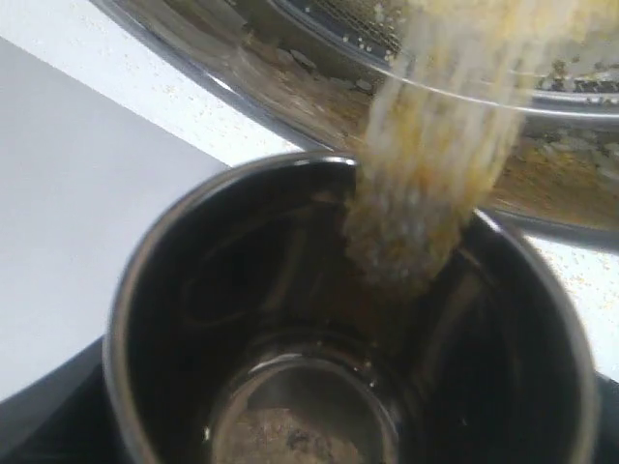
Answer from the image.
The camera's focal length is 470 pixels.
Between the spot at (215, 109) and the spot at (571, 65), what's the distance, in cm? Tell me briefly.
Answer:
My estimate is 23.9cm.
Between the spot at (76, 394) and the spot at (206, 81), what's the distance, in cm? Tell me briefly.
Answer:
My estimate is 11.5cm.
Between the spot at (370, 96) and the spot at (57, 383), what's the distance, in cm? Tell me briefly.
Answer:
My estimate is 13.7cm.
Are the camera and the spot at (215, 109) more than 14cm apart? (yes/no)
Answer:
yes
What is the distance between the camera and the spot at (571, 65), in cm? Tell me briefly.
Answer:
Roughly 13.6cm.
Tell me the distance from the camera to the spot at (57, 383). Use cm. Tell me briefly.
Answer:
Its depth is about 7.2cm.
